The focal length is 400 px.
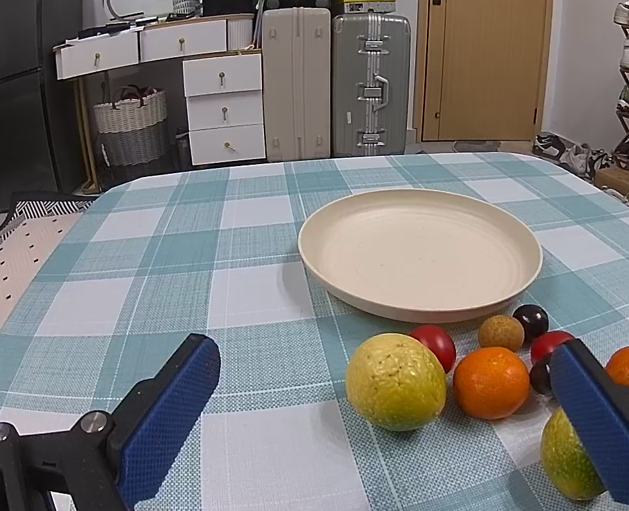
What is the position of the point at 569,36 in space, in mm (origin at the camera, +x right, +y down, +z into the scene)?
(1868, -1656, 2184)

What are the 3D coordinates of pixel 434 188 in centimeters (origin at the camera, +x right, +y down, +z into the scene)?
(17.4, -9.8, 55.1)

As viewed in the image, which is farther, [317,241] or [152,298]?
[317,241]

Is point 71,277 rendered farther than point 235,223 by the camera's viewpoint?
No

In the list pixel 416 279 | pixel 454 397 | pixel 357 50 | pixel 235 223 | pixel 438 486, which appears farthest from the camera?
pixel 357 50

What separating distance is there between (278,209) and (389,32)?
1854 millimetres

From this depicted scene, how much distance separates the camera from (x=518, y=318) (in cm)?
27.2

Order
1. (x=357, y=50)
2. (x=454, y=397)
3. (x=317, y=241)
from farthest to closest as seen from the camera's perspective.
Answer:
(x=357, y=50)
(x=317, y=241)
(x=454, y=397)

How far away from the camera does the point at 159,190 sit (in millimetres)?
599

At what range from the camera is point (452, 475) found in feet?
0.63

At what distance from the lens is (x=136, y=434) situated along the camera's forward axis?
0.07 m

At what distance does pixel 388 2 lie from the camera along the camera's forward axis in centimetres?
190.7

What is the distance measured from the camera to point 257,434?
0.23 metres

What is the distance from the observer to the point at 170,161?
2.30 metres

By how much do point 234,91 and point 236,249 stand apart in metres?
1.87

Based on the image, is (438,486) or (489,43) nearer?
(438,486)

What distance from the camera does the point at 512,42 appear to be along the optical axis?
2.31m

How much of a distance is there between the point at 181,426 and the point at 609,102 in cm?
293.3

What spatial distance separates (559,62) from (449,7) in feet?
3.46

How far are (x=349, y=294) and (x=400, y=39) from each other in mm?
2073

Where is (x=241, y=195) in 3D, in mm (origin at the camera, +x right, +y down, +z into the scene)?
(-107, -85, 561)

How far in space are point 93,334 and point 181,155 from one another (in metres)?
2.21

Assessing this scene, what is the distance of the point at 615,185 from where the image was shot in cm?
155.2
